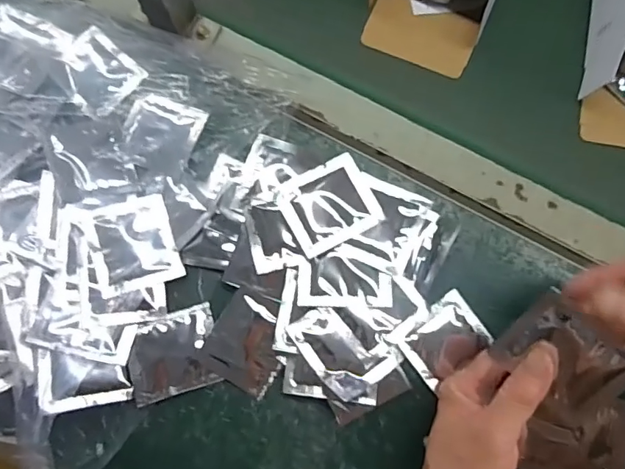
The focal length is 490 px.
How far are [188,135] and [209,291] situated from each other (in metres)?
0.131

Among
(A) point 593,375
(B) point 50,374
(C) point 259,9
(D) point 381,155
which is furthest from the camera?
(C) point 259,9

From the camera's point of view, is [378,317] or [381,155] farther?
[381,155]

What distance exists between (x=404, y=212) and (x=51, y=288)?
0.908 feet

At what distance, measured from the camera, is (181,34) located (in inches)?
16.97

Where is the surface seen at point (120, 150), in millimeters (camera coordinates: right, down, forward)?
(-163, -71, 412)

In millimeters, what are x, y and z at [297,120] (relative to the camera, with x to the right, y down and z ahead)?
(-13, -97, 413)

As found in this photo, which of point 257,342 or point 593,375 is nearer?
point 593,375

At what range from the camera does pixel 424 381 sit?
370mm

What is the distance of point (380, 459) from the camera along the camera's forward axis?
1.210ft

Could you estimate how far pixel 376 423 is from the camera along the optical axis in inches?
14.58

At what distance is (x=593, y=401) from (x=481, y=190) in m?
0.174

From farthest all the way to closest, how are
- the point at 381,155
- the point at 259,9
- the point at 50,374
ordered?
1. the point at 259,9
2. the point at 381,155
3. the point at 50,374

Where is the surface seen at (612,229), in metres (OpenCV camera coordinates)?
(0.238, -0.004, 0.386)

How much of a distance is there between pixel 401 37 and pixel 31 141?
32.6 cm

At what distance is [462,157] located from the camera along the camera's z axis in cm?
40.6

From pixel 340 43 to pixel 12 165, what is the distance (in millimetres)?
327

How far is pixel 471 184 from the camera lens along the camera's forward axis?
40.1cm

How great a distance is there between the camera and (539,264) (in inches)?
15.20

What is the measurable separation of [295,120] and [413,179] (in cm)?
11.1

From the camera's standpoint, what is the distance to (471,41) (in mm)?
429

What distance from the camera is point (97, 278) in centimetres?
37.4

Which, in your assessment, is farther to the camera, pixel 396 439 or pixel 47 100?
pixel 47 100
